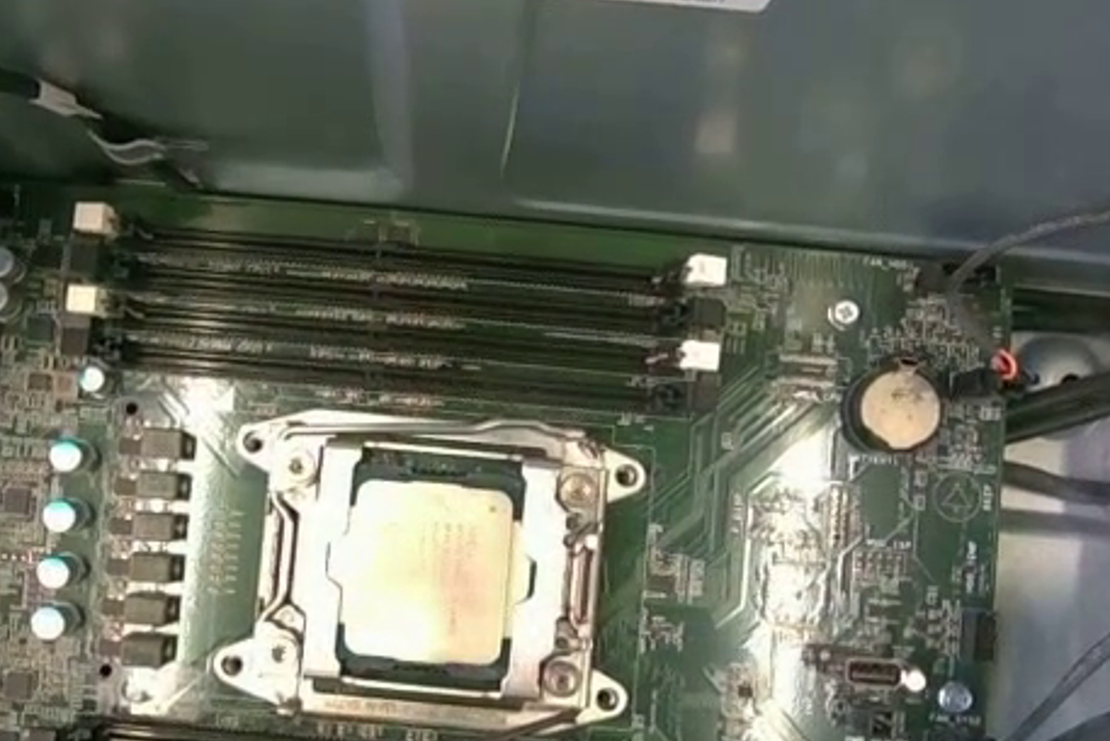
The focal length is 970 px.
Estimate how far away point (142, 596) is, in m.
0.24
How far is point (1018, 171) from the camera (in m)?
0.19
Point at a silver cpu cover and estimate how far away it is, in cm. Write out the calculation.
Location: (584, 589)
Opposite edges: (261, 559), (597, 582)
Apparent size = √((597 − 261)² + (582 − 559)²) = 337 px
Real size ≈ 8.3 cm
Depth = focal length × real size ÷ apparent size = 970 × 8.3 ÷ 337 = 23.9 cm
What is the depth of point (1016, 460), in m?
0.26
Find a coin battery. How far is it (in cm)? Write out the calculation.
Location: (897, 404)
Opposite edges: (841, 406), (943, 406)
Apparent size = 943 − 841 = 102 px
Real size ≈ 2.4 cm
Depth = focal length × real size ÷ apparent size = 970 × 2.4 ÷ 102 = 22.8 cm
